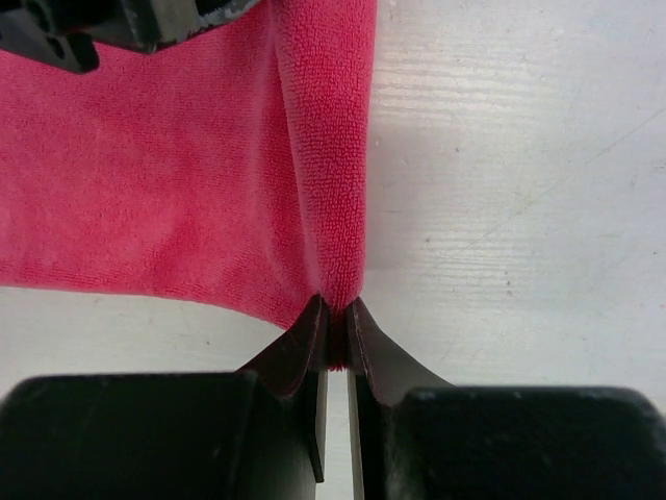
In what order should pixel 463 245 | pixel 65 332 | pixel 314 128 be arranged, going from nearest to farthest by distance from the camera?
1. pixel 314 128
2. pixel 463 245
3. pixel 65 332

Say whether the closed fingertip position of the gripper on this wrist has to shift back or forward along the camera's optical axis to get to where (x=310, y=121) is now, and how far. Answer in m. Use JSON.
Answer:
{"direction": "back", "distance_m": 0.031}

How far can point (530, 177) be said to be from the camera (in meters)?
0.18

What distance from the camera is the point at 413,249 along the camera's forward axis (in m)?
0.20

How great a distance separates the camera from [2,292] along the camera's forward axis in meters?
0.21

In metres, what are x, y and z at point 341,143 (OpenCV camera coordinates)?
(0.000, -0.033, 0.119)

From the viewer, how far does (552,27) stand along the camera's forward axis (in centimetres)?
16.5

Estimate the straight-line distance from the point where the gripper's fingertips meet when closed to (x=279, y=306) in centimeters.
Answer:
2.4

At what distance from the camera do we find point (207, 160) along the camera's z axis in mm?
156

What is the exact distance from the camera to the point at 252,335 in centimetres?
21.3

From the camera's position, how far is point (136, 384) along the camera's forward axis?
34 mm

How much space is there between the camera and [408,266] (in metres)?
0.20

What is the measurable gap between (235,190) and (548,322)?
16.0 centimetres

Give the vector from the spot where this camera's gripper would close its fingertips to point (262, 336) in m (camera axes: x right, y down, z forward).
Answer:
(-0.040, 0.024, 0.064)

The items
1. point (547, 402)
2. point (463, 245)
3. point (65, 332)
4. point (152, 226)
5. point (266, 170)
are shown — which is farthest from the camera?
point (65, 332)

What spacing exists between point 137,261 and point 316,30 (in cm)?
12.2

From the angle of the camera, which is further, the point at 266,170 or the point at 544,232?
the point at 544,232

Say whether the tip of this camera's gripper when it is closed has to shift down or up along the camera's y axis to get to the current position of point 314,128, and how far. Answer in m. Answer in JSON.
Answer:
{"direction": "up", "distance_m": 0.055}

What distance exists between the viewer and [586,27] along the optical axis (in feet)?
0.54

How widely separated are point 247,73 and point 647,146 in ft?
0.56

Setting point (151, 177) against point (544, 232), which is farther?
point (544, 232)

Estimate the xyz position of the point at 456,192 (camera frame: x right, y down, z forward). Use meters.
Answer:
(0.052, -0.029, 0.186)

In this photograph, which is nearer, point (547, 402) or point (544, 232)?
point (547, 402)

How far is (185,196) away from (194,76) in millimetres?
45

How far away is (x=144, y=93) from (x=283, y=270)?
86 mm

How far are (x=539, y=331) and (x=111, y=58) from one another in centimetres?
22.4

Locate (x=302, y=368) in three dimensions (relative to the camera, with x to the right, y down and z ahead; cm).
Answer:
(-0.8, 2.2, 8.2)
